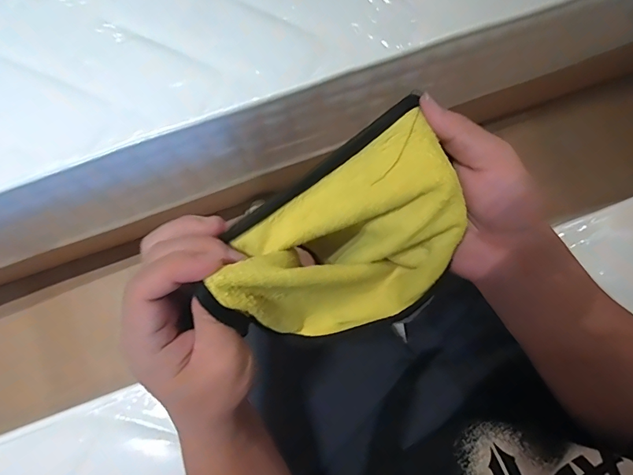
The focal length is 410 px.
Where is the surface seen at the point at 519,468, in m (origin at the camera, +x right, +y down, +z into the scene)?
(0.162, 0.184, 0.313)

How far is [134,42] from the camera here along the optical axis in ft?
1.983

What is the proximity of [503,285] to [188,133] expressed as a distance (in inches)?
19.67

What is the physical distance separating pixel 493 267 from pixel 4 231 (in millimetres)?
755

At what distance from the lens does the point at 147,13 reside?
60.6 centimetres

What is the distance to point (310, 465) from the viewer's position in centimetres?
39.5

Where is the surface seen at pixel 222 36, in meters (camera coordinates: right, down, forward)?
(-0.133, -0.289, 0.597)

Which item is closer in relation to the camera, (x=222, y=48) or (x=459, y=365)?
(x=459, y=365)

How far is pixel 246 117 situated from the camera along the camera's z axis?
622 mm

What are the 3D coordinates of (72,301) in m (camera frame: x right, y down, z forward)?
(-0.578, 0.152, 1.010)

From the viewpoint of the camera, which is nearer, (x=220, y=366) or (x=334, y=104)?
(x=220, y=366)

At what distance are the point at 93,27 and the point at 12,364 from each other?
1005mm

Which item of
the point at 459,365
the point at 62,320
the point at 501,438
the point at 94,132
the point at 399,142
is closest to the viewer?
the point at 399,142

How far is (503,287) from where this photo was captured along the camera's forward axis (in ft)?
0.881

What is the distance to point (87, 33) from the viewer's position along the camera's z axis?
0.607 metres

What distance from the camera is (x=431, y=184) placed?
222 millimetres

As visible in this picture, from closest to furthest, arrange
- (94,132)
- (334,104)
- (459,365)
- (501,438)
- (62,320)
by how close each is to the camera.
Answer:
(501,438) < (459,365) < (94,132) < (334,104) < (62,320)

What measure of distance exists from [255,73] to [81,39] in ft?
0.827

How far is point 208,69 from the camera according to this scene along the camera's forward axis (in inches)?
23.55

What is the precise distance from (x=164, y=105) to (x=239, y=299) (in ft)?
1.528

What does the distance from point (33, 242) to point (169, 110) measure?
396 mm

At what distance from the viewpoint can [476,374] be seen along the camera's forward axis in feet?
1.363

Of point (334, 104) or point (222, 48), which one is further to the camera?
point (334, 104)
